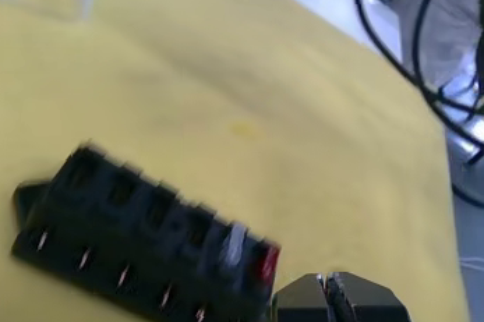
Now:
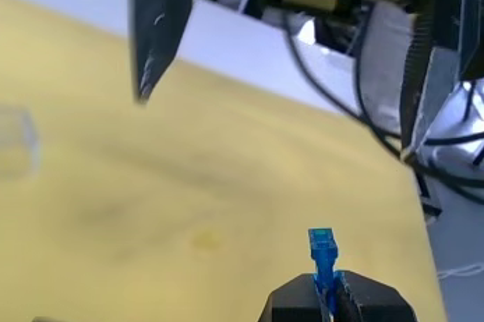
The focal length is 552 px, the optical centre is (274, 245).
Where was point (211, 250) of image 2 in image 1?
[248, 140]
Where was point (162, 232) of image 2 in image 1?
[203, 111]
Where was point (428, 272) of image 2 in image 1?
[446, 218]
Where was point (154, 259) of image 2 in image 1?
[193, 133]
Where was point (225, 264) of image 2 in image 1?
[260, 156]
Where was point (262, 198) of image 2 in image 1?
[301, 109]
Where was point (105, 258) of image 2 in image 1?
[146, 119]
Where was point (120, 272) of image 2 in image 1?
[159, 136]
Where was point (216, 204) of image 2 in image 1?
[257, 101]
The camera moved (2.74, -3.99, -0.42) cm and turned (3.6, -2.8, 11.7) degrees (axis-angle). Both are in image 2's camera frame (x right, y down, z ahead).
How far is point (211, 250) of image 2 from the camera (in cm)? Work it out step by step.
Same point in image 1: (248, 140)
Lens distortion: small
With the camera's turn undone = (248, 140) rotated by (-3.6, 2.8, -11.7) degrees = (258, 180)
Shift in y = 180 − 250 = -70 px
Pixels from centre = 180 − 245 = -65 px
Depth = (focal length × move down − pixels from centre × move ahead) / shift = (552 × (-3.99) − (-65) × (-0.42)) / (-70) = (-2202.48 − 27.3) / (-70) = -2229.78 / (-70) = 31.9 cm
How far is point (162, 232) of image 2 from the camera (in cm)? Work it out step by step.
Same point in image 1: (203, 111)
Lens distortion: small
With the camera's turn undone = (203, 111) rotated by (-3.6, 2.8, -11.7) degrees = (209, 162)
Shift in y = 162 − 232 = -70 px
Pixels from centre = 162 − 245 = -83 px
Depth = (focal length × move down − pixels from centre × move ahead) / shift = (552 × (-3.99) − (-83) × (-0.42)) / (-70) = (-2202.48 − 34.86) / (-70) = -2237.34 / (-70) = 32.0 cm
